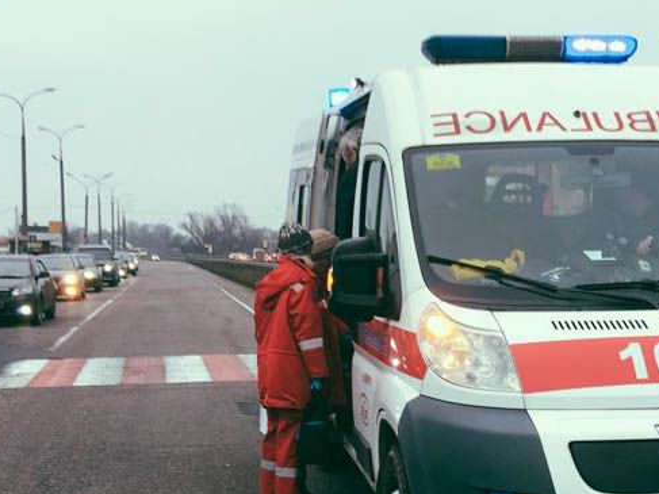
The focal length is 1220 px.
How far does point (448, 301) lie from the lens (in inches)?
200

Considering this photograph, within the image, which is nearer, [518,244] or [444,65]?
[518,244]

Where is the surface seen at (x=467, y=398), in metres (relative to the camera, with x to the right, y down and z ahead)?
(0.54, 0.59, 4.72)

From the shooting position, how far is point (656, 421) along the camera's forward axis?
176 inches

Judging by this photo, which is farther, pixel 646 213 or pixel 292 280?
pixel 292 280

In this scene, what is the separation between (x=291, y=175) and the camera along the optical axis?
1078 cm

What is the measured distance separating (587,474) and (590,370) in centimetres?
41

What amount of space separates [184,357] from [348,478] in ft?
31.4

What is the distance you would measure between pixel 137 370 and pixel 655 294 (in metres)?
11.8

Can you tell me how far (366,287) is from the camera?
554 cm

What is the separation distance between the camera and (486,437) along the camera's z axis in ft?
15.0

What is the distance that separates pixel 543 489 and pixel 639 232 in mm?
1557

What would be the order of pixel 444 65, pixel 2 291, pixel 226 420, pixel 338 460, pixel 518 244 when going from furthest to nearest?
pixel 2 291
pixel 226 420
pixel 338 460
pixel 444 65
pixel 518 244

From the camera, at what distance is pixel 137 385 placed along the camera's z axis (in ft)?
47.3

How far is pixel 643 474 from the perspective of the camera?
14.5 ft

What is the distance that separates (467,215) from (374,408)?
3.36ft

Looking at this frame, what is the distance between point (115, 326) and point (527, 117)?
20225mm

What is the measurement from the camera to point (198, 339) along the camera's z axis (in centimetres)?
2141

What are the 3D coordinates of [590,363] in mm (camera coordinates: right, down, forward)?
(1003, 447, 4625)

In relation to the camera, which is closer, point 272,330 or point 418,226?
point 418,226

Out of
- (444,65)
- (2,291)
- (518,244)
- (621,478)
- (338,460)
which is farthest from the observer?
(2,291)

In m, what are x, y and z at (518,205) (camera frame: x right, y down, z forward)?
(0.87, -0.19, 5.56)

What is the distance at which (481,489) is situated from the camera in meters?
4.56
